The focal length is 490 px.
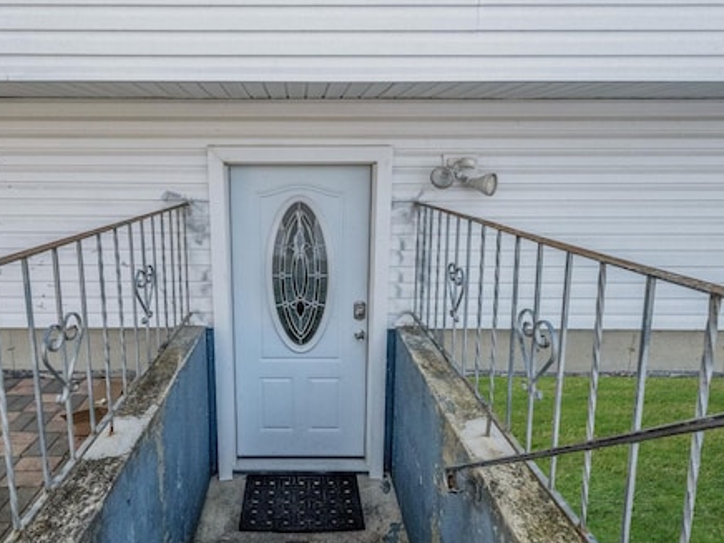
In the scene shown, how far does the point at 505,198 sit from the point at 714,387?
2125 mm

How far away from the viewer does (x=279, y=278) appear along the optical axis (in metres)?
3.53

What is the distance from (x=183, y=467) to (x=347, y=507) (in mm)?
1247

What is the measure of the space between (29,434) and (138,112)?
6.64 ft

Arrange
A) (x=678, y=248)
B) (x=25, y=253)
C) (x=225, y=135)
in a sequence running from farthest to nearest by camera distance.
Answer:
(x=678, y=248)
(x=225, y=135)
(x=25, y=253)

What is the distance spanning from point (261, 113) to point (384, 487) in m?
2.80

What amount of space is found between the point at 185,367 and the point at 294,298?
39.9 inches

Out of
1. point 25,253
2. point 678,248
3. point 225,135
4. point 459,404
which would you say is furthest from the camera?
point 678,248

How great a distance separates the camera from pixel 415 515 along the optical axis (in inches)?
117

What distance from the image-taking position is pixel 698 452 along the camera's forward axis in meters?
1.23

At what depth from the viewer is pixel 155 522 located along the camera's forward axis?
221 centimetres

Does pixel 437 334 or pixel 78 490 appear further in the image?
pixel 437 334

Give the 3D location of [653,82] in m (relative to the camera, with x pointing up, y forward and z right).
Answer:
(1.06, 2.90, 1.60)

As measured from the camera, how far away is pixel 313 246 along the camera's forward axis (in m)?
3.50

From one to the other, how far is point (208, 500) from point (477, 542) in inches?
86.4

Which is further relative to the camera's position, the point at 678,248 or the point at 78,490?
the point at 678,248

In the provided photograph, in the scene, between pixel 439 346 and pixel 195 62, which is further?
pixel 439 346

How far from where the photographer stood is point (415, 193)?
339 centimetres

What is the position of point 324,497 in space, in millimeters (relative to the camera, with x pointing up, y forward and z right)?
(-1595, 3544, -288)

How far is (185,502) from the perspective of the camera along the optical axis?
2.81 m

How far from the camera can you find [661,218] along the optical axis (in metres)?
3.66

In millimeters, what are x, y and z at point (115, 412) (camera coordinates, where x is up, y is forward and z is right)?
(-639, 2116, -1122)

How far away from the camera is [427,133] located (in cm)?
331
